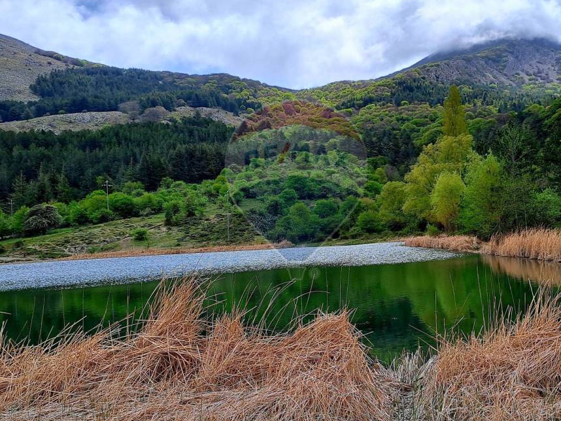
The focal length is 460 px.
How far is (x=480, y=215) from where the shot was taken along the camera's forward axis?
3749cm

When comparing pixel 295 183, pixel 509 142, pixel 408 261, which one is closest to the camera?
pixel 295 183

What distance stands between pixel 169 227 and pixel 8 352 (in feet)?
220

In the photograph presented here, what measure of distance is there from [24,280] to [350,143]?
24.8 metres

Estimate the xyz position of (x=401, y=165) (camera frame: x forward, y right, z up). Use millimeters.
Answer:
(76869, 20361, 7676)

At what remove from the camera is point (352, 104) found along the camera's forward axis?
62.9m

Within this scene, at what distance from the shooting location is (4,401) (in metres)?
5.14

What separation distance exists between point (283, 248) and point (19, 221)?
77.8 metres

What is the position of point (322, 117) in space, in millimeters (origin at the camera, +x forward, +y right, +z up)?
(11741, 1069, 2391)

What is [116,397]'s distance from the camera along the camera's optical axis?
4847mm

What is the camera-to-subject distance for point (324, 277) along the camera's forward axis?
67.9ft

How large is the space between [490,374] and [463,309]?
22.9 feet

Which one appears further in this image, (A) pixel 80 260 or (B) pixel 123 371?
(A) pixel 80 260

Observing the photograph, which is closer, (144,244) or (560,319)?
(560,319)

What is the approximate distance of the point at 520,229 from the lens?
111 feet

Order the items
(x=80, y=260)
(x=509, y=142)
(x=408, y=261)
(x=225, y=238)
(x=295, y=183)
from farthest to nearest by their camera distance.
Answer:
1. (x=225, y=238)
2. (x=80, y=260)
3. (x=509, y=142)
4. (x=408, y=261)
5. (x=295, y=183)

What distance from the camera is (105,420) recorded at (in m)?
4.41

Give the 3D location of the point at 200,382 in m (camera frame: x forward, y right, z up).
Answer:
(5.29, -0.92, -1.97)

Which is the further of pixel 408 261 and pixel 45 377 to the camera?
pixel 408 261

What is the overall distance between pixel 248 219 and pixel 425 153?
48.3m

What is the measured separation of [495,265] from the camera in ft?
73.5

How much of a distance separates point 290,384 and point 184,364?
5.12 ft

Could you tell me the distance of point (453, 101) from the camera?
6005cm
